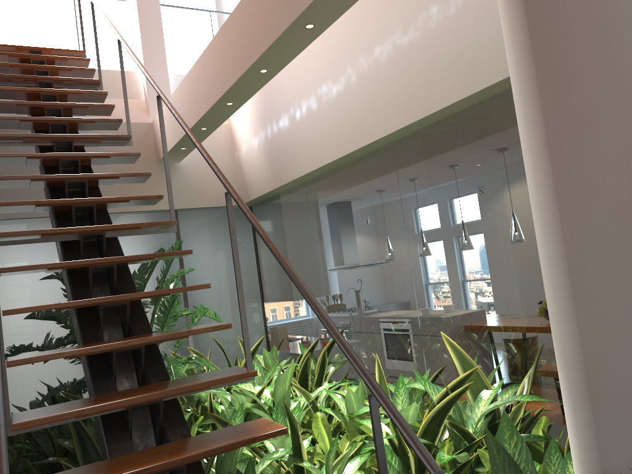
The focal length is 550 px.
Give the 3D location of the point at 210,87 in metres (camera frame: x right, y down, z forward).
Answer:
(-0.71, -1.00, 3.67)

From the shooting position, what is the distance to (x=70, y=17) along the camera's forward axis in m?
6.20

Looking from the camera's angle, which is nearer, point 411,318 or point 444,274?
point 444,274

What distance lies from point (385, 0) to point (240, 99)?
110cm

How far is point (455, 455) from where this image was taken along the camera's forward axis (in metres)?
2.02

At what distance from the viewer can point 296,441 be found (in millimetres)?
2223

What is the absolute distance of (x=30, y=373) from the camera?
4437mm

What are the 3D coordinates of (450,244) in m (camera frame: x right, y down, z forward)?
(0.77, 0.04, 3.11)

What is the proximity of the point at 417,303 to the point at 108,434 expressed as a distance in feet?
6.92

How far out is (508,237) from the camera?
9.02 feet

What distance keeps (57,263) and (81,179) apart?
2.62 ft

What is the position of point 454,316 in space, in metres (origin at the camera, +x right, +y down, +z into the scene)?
(0.79, 0.46, 3.13)

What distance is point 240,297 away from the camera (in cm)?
205

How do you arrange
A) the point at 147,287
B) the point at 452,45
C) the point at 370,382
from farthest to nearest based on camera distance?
the point at 147,287 → the point at 452,45 → the point at 370,382

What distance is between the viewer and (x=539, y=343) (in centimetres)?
264

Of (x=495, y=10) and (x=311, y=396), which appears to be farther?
(x=311, y=396)

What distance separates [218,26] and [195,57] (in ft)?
1.73

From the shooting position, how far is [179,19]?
269 inches

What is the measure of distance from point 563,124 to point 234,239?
3.93 ft

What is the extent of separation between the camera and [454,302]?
10.2 ft

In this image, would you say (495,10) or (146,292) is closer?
(146,292)

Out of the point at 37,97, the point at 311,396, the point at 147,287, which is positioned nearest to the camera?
the point at 311,396

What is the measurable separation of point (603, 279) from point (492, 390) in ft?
3.76
